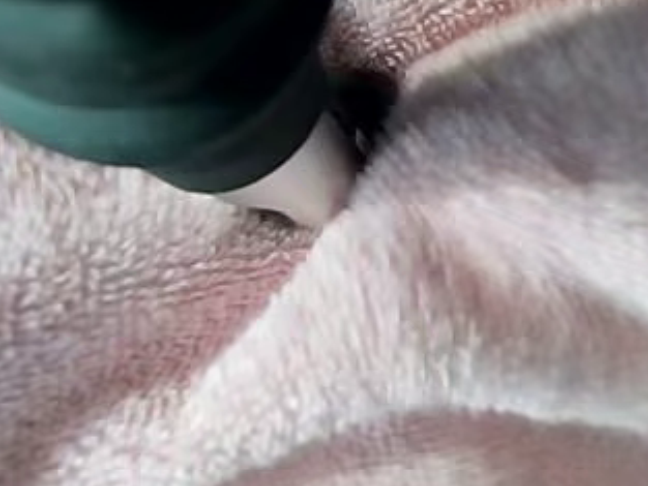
pixel (32, 127) camera range	0.078 m.
pixel (251, 100) distance from viewpoint	0.073 m.
pixel (241, 11) distance from pixel (272, 145)	0.021 m.
pixel (148, 116) depth value	0.071 m.
pixel (282, 139) range from camera	0.082 m.
camera depth of pixel (241, 11)	0.064 m.
point-to-point distance pixel (282, 139)–pixel (148, 116)	0.017 m.
